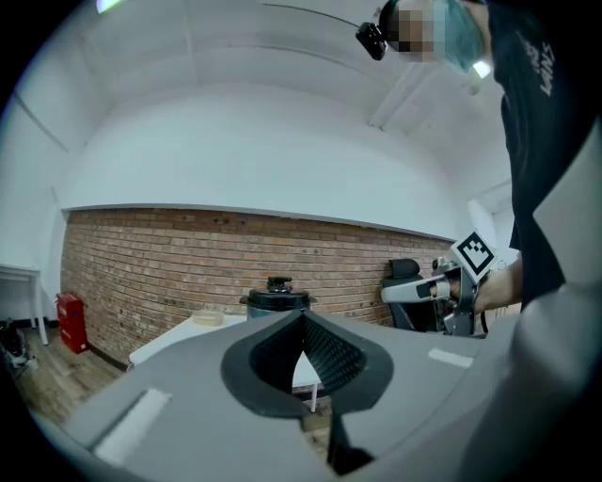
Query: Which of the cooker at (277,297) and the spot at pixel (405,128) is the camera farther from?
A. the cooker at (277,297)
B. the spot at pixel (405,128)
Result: B
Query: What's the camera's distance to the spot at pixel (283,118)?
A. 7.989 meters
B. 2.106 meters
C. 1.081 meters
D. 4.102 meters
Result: C
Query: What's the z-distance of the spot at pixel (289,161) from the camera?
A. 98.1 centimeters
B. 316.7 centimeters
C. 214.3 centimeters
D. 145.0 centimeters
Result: A
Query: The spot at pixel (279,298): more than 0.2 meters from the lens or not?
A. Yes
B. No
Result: A
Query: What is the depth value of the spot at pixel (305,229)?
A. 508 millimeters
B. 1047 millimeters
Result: B
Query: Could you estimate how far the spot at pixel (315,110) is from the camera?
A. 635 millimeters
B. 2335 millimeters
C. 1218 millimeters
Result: C
